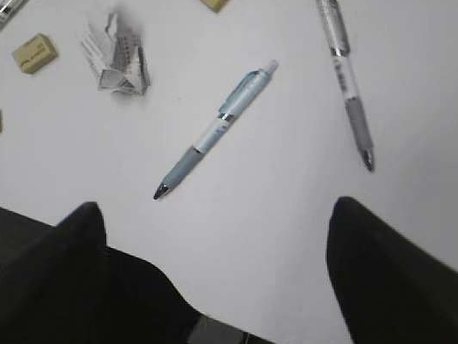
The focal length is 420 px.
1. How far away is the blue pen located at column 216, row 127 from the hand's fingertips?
About 21.0 centimetres from the blue pen located at column 216, row 127.
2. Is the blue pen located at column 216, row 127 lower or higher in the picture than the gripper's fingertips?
In the picture, the blue pen located at column 216, row 127 appears higher than the gripper's fingertips.
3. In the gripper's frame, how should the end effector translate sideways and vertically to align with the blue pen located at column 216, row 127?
In the gripper's own frame, pointing the fingers straight at the blue pen located at column 216, row 127 calls for a shift of 0.2 centimetres to the right and 4.9 centimetres down.
